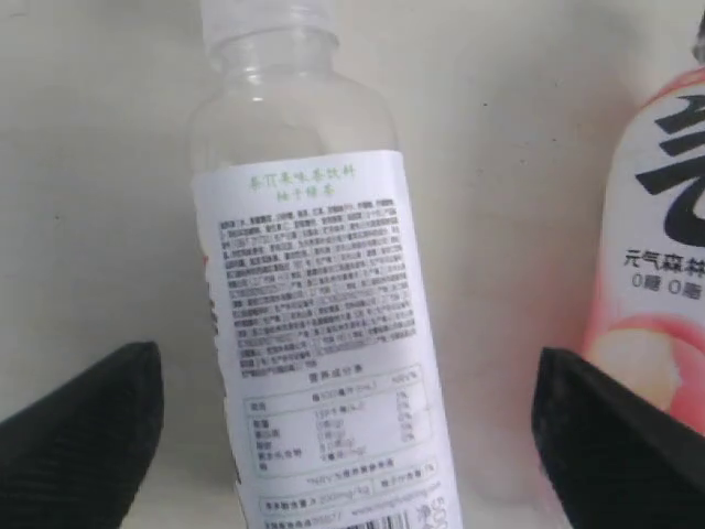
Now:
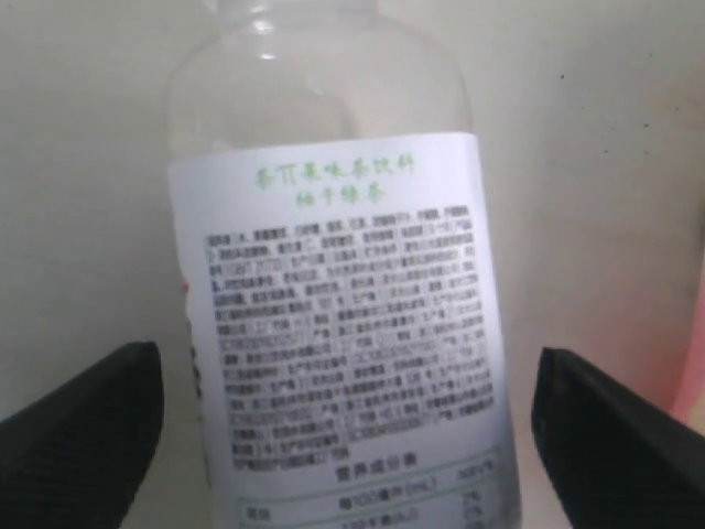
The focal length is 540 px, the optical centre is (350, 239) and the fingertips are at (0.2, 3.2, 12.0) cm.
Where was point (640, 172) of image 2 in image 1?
[550, 176]
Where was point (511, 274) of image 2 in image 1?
[447, 257]
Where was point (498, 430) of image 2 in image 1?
[419, 351]
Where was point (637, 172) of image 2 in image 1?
[547, 176]
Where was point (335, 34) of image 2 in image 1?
[307, 83]
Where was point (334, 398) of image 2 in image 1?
[306, 327]
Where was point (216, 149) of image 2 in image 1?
[223, 165]
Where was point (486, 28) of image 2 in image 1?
[422, 71]
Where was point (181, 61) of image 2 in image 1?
[195, 106]
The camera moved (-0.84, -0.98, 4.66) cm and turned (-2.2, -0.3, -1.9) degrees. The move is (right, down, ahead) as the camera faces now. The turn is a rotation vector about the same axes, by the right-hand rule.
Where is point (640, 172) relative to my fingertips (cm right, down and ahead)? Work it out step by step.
Same point in image 1: (550, 176)
Lens distortion: small
With the camera's turn undone = (550, 176) rotated by (2.2, 0.3, 1.9) degrees = (557, 162)
Shift in x = 557 - 640 = -83 px
Pixels from centre = 557 - 350 = 207 px
Depth = (focal length * move right - pixels from centre * move ahead) / shift = (540 * (-0.84) - 207 * 4.66) / (-83) = (-453.6 - 964.62) / (-83) = -1418.22 / (-83) = 17.1 cm
Right of the camera = (x - centre x) * depth / focal length = (640 - 350) * 17.1 / 540 = 9.2 cm
Down from the camera = (y - centre y) * depth / focal length = (172 - 239) * 17.1 / 540 = -2.1 cm
Offset = (right, down, depth) - fingertips = (9.2, -2.1, 17.1) - (0.2, 3.2, 12.0) = (9.0, -5.3, 5.1) cm
Between the fingers? no
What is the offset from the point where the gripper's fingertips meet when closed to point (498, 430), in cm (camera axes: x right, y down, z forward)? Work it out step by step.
Same point in image 1: (419, 351)
Lens distortion: small
With the camera's turn undone = (419, 351) rotated by (2.2, 0.3, 1.9) degrees = (418, 332)
Shift in y = 332 - 430 = -98 px
Pixels from centre = 332 - 239 = 93 px
Depth = (focal length * move down - pixels from centre * move ahead) / shift = (540 * (-0.98) - 93 * 4.66) / (-98) = (-529.2 - 433.38) / (-98) = -962.58 / (-98) = 9.8 cm
Right of the camera = (x - centre x) * depth / focal length = (498 - 350) * 9.8 / 540 = 2.7 cm
Down from the camera = (y - centre y) * depth / focal length = (430 - 239) * 9.8 / 540 = 3.5 cm
Offset = (right, down, depth) - fingertips = (2.7, 3.5, 9.8) - (0.2, 3.2, 12.0) = (2.5, 0.3, -2.2) cm
Between the fingers? maybe
